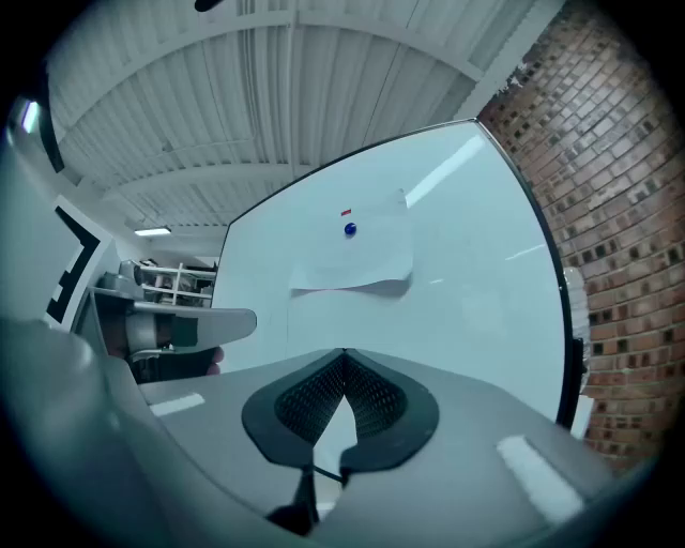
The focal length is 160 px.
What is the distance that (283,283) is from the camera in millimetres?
448

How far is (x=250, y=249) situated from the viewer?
0.60 m

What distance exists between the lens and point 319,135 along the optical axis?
1409 mm

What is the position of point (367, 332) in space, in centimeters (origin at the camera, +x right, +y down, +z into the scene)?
(4.6, 11.4, 29.3)

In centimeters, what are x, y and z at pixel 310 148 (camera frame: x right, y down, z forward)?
(-36.8, -141.2, 156.4)

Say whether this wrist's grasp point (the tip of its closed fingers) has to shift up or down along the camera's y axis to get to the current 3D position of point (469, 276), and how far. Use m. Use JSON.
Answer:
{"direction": "up", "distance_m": 0.045}

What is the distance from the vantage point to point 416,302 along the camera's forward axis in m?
0.27

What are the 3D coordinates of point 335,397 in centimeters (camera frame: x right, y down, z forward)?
(-0.5, 8.5, 9.3)

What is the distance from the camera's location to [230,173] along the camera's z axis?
1.78m

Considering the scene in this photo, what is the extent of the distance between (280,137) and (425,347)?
2148 millimetres

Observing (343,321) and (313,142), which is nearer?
(343,321)

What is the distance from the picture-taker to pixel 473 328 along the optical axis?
20.8cm

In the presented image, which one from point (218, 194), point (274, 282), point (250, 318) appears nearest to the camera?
point (250, 318)

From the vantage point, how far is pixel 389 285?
29.8cm

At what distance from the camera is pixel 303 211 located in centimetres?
48.5

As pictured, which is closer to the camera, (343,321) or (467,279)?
(467,279)

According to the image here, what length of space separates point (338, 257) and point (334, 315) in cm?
13.1

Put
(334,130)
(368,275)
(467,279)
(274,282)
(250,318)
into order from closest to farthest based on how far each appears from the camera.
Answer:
(250,318), (467,279), (368,275), (274,282), (334,130)

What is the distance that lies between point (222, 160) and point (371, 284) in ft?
8.47

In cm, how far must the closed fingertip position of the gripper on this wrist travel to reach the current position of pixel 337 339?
23.1

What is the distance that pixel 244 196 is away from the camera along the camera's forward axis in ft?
7.46

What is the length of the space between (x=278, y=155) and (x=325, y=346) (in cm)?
218.5

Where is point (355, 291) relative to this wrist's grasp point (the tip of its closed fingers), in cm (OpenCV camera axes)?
(3.3, -1.3, 22.1)

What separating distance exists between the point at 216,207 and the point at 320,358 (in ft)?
11.74

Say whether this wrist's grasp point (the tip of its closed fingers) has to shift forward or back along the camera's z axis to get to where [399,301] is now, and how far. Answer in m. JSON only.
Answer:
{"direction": "forward", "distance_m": 0.173}

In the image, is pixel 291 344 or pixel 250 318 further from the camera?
pixel 291 344

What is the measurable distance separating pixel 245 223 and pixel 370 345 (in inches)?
30.67
